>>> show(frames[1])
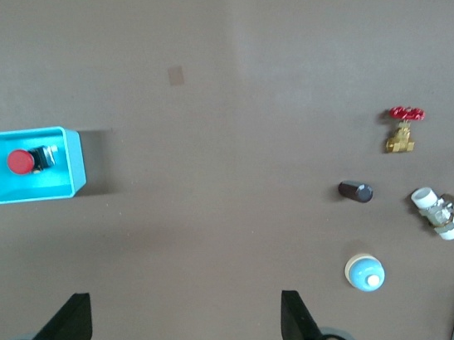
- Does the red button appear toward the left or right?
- left
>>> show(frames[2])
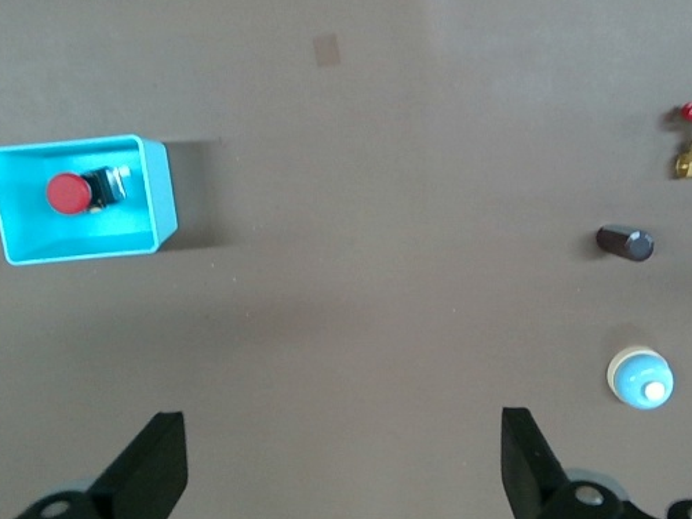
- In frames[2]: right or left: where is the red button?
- left
